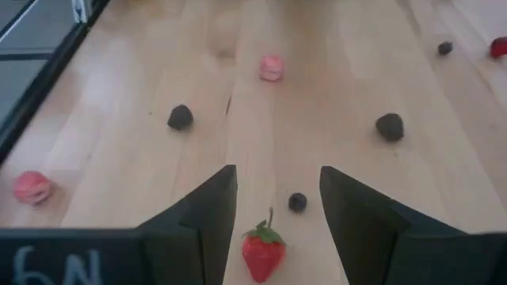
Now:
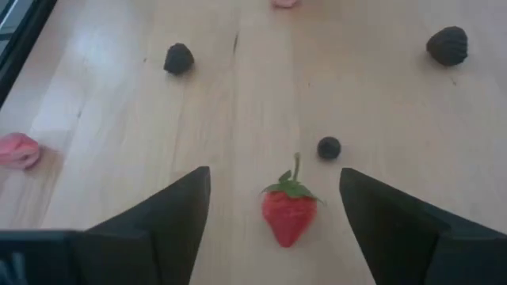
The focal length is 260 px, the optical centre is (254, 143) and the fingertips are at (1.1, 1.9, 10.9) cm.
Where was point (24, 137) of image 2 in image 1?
[40, 175]
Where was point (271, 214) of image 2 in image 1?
[248, 255]
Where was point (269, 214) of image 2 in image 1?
[247, 255]
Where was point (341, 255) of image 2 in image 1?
out of view
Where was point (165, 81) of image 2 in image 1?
[167, 135]
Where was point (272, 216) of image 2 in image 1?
[249, 257]
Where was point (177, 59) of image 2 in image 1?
[180, 118]
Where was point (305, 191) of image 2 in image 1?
[276, 238]
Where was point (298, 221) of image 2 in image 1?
[269, 262]
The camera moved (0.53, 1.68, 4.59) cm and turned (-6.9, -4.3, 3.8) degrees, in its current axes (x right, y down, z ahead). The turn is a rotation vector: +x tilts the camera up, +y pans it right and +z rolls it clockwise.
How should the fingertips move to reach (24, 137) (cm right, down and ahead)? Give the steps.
Same point in image 1: (40, 175)
Lens distortion: small
Without the rotation = (40, 175) rotated by (6.9, 4.3, -3.8) degrees = (74, 155)
Disparity in x = 74 − 24 = 50 px
Pixels from centre = 74 − 254 = -180 px
Depth = (focal length × move right − pixels from centre × move ahead) / disparity = (260 × 0.53 − (-180) × 4.59) / 50 = (137.8 − (-826.2)) / 50 = 964 / 50 = 19.3 cm
Right of the camera ≈ -17.3 cm
Down from the camera ≈ -0.5 cm
Offset = (right, down, depth) − fingertips = (-17.3, -0.5, 19.3) − (1.1, 1.9, 10.9) = (-18.4, -2.4, 8.4) cm
Between the fingers? no
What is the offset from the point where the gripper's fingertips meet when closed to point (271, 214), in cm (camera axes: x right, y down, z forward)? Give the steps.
Same point in image 1: (248, 255)
Lens distortion: small
Without the rotation = (248, 255) rotated by (6.9, 4.3, -3.8) degrees = (274, 219)
Disparity in y = 219 − 214 = 5 px, too small to triangulate
Depth by eye ≈ 13.7 cm
Right of the camera = (x − centre x) × depth / focal length = (271 − 254) × 13.7 / 260 = 0.9 cm
Down from the camera = (y − centre y) × depth / focal length = (214 − 143) × 13.7 / 260 = 3.7 cm
Offset = (right, down, depth) − fingertips = (0.9, 3.7, 13.7) − (1.1, 1.9, 10.9) = (-0.2, 1.8, 2.8) cm
Between the fingers? no
